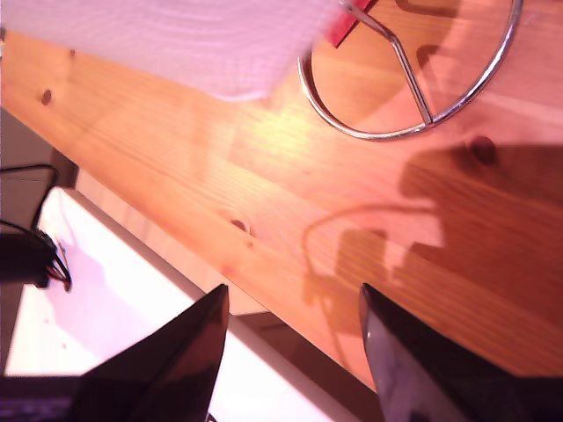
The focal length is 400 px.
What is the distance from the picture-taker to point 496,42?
0.20 m

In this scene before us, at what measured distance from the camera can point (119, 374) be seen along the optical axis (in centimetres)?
7.8

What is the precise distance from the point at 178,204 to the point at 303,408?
19.8cm

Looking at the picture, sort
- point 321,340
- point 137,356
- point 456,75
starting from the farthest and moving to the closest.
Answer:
point 321,340 > point 456,75 > point 137,356

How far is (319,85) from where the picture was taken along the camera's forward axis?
10.54 inches

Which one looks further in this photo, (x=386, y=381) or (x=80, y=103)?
(x=80, y=103)

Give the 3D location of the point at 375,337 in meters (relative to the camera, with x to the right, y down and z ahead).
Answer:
(0.025, 0.035, 0.113)

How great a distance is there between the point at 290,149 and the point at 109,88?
265mm

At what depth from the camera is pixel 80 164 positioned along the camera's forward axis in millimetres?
471

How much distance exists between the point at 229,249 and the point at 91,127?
10.24 inches

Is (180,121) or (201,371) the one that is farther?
(180,121)

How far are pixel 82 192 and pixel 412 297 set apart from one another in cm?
40.7

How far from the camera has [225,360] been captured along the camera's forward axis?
30.0 centimetres

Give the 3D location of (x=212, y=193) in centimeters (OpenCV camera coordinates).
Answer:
(-6.2, -1.6, 32.9)

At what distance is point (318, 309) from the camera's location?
0.865 ft

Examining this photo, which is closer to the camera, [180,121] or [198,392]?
[198,392]

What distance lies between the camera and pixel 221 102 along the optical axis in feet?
1.07

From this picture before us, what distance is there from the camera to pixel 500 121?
0.660ft

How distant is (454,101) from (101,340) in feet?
1.31

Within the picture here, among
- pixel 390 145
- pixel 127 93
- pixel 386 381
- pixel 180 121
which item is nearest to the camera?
pixel 386 381

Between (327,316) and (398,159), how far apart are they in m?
0.11

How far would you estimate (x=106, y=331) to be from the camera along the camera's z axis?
0.41 meters

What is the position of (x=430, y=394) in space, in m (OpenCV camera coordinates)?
(0.029, 0.037, 0.082)
